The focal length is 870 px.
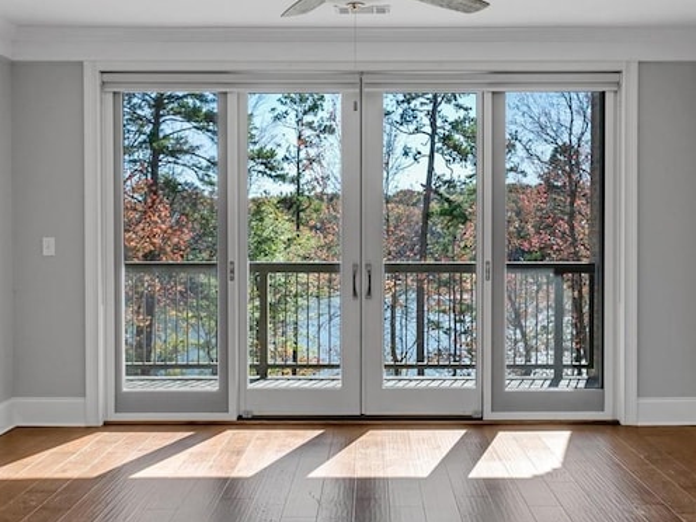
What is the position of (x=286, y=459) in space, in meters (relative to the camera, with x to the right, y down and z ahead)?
(-0.32, 1.05, 4.63)

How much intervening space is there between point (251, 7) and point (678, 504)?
333 centimetres

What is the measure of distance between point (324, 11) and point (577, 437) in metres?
2.86

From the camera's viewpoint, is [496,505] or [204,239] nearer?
[496,505]

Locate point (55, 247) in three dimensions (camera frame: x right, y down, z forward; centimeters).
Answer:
(-182, -8, 543)

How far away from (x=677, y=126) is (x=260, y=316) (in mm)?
2871

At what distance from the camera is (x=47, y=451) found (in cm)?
482

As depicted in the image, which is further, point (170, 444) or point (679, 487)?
point (170, 444)

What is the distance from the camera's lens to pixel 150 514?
3730mm

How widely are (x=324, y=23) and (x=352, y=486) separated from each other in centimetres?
271

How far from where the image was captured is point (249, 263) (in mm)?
5544

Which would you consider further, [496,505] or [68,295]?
[68,295]

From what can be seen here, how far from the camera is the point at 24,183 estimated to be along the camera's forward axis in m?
5.41

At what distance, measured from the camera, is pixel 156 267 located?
18.2 ft

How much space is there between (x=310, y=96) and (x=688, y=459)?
121 inches

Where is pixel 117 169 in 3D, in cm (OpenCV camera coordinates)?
(-146, -58, 551)

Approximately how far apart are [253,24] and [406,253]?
1.70 m

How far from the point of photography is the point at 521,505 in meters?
3.81

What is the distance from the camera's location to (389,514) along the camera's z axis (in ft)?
12.2

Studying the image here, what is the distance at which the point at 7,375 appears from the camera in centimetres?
538

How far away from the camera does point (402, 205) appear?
5.54m
